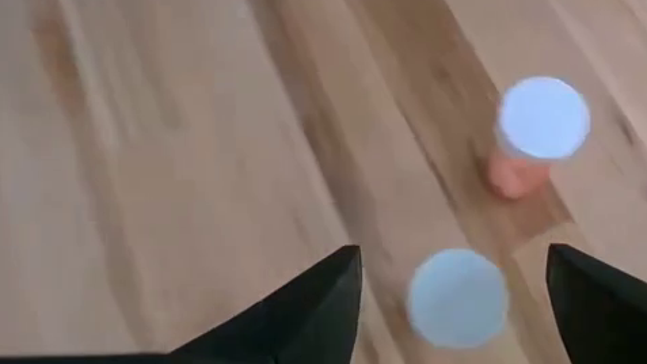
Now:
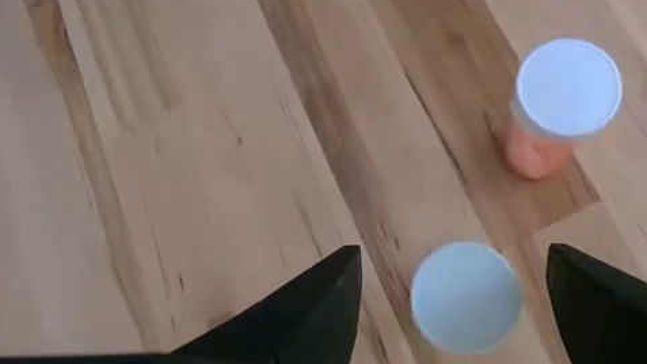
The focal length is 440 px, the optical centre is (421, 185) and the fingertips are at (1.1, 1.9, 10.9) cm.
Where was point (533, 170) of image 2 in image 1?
[512, 191]
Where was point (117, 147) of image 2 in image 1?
[119, 162]
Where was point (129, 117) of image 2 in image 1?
[132, 135]
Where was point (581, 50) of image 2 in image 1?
[554, 87]
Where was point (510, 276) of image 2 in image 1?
[498, 283]
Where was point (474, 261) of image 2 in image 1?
[465, 267]
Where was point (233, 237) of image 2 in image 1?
[232, 250]
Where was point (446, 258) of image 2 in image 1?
[440, 264]
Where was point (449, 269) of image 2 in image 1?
[443, 273]
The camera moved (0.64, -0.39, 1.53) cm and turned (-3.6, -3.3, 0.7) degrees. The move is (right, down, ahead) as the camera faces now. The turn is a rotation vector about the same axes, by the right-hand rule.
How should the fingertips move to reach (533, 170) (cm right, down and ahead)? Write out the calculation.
Same point in image 1: (512, 191)
Lens distortion: small
Corrected for the turn = (512, 191) rotated by (3.6, 3.3, -0.7) degrees = (539, 162)
Disparity in y = 162 - 170 = -8 px, too small to triangulate
Depth ≈ 15.8 cm
Right of the camera = (x - centre x) · depth / focal length = (533 - 421) · 15.8 / 440 = 4.0 cm
Down from the camera = (y - centre y) · depth / focal length = (170 - 185) · 15.8 / 440 = -0.5 cm
From the fingertips = (right, down, depth) - fingertips = (4.0, -0.5, 15.8) - (1.1, 1.9, 10.9) = (2.9, -2.4, 4.9) cm
Would the fingertips close on that exact spot? no
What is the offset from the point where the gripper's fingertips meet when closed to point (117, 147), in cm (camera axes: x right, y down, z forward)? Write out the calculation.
Same point in image 1: (119, 162)
Lens distortion: small
Corrected for the turn = (119, 162) rotated by (3.6, 3.3, -0.7) degrees = (153, 139)
Disparity in x = 153 - 117 = 36 px
Pixels from centre = 153 - 421 = -268 px
Depth = (focal length · move right - pixels from centre · move ahead) / disparity = (440 · 0.64 - (-268) · 1.53) / 36 = (281.6 - (-410.04)) / 36 = 691.64 / 36 = 19.2 cm
Right of the camera ≈ -13.5 cm
Down from the camera ≈ -1.7 cm
From the fingertips = (right, down, depth) - fingertips = (-13.5, -1.7, 19.2) - (1.1, 1.9, 10.9) = (-14.6, -3.6, 8.3) cm
Would the fingertips close on that exact spot? no
